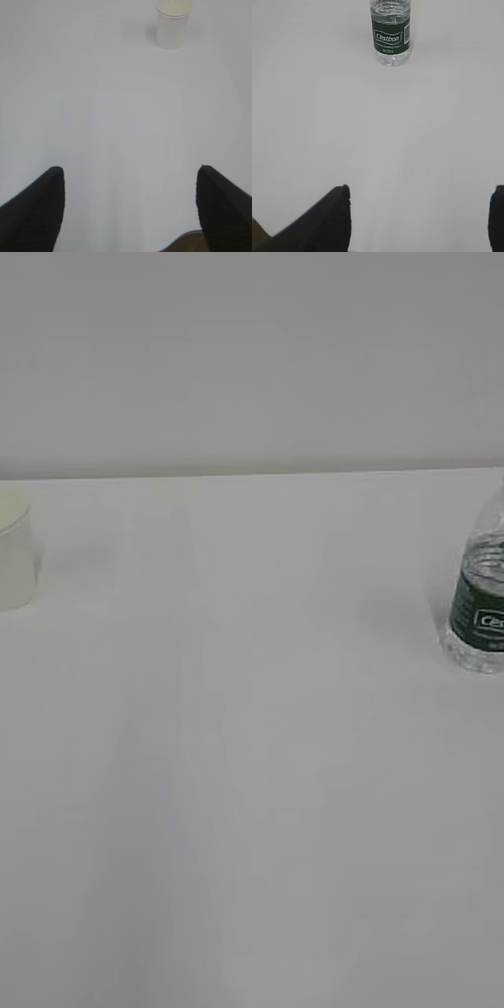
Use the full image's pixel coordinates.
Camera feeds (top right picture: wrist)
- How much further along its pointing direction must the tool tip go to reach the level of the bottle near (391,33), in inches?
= 14.5
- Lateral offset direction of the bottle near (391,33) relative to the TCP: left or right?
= left
